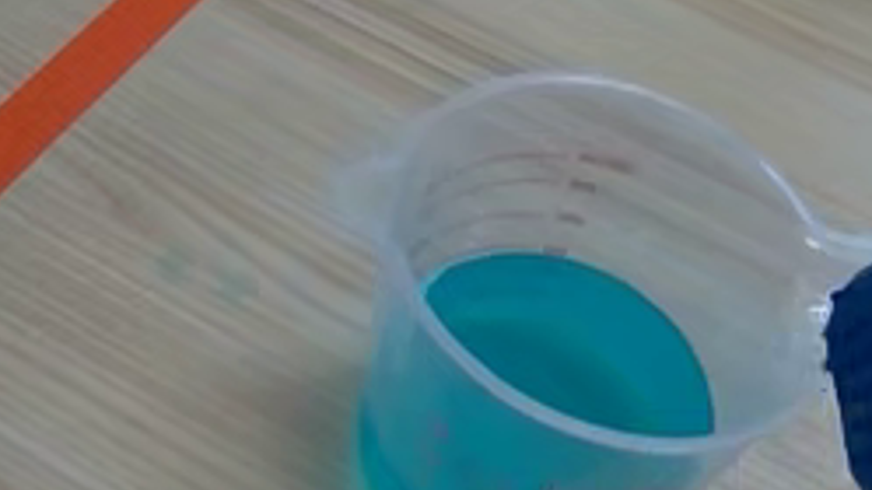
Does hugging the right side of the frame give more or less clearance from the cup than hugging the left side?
Less
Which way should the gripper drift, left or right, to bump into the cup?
Right
